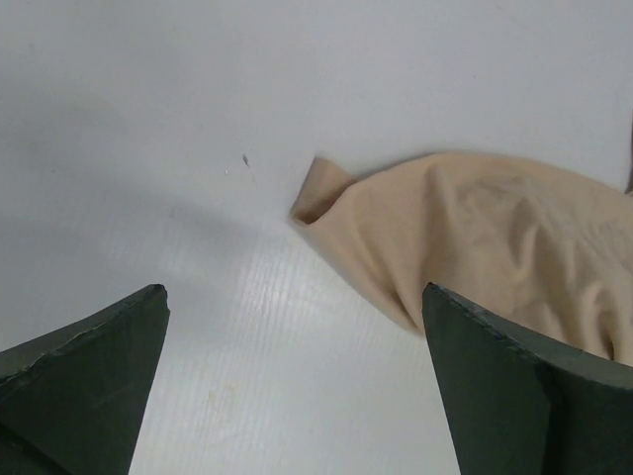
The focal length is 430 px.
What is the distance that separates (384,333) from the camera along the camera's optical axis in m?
0.288

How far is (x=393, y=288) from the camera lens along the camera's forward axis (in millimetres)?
286

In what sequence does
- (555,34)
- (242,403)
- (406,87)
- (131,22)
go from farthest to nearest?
1. (555,34)
2. (406,87)
3. (242,403)
4. (131,22)

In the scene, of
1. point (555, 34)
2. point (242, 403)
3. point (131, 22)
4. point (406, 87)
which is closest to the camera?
point (131, 22)

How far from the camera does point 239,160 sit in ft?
0.796

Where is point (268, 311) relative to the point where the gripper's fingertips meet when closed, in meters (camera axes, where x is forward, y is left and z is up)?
(0.104, 0.021, -0.023)

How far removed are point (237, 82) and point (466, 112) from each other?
16.8 cm

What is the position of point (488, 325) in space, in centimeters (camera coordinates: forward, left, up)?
(10.5, -4.1, -2.1)

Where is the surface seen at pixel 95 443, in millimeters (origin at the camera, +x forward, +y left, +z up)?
(94, 50, -47)

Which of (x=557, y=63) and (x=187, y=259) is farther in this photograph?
(x=557, y=63)

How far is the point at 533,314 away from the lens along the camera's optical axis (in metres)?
0.277

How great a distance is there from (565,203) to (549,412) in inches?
12.58

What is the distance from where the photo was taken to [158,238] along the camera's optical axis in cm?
22.4

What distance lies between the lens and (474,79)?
316 mm

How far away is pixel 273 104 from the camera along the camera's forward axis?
0.823 feet

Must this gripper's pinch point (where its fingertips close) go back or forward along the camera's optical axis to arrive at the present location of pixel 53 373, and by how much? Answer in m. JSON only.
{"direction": "back", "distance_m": 0.071}

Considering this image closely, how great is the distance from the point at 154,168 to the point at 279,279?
9.3 centimetres

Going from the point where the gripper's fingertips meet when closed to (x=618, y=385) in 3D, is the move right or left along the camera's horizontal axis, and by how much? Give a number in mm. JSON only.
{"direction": "right", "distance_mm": 53}

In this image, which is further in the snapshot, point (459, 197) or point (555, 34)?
point (555, 34)

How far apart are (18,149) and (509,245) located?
11.29 inches

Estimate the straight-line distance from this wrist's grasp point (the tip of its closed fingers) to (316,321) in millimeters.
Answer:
122

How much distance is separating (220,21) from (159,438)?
23.1cm

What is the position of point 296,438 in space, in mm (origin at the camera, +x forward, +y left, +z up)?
(263, 13, -125)

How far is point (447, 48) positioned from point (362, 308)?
190 mm

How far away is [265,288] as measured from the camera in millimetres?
251

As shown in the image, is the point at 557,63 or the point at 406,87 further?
the point at 557,63

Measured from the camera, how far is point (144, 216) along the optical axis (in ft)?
0.725
